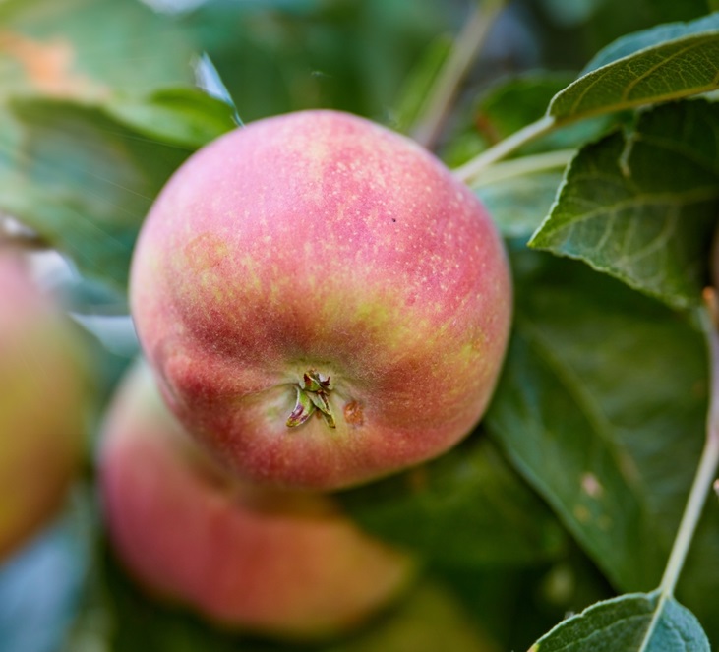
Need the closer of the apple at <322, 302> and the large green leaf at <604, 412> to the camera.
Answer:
the apple
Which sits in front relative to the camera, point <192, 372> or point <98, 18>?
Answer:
point <192, 372>
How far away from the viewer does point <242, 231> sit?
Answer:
243 millimetres
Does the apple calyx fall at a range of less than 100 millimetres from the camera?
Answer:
no
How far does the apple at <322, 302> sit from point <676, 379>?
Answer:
114 millimetres
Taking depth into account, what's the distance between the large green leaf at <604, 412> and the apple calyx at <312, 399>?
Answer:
95 millimetres
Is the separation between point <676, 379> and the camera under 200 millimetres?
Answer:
no
